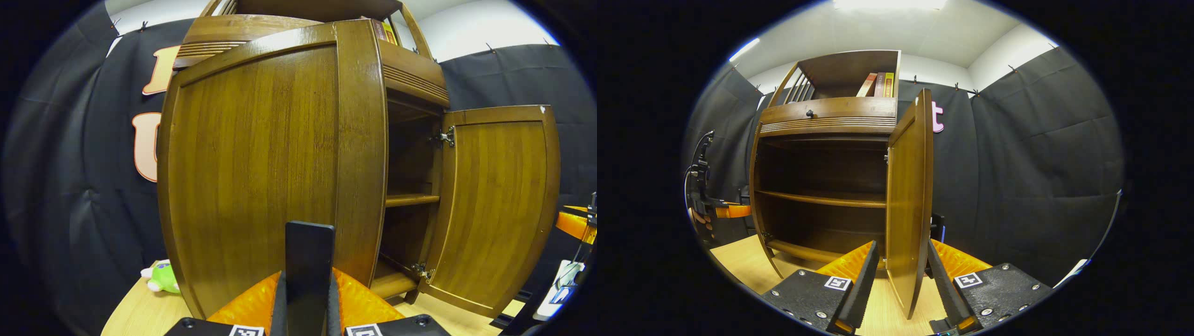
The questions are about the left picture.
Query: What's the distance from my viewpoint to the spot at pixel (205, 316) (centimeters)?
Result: 22.4 centimetres.
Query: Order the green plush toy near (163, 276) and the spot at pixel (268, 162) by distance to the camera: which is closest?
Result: The spot at pixel (268, 162).
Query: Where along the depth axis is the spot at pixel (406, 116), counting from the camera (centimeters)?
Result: 42.8 centimetres.
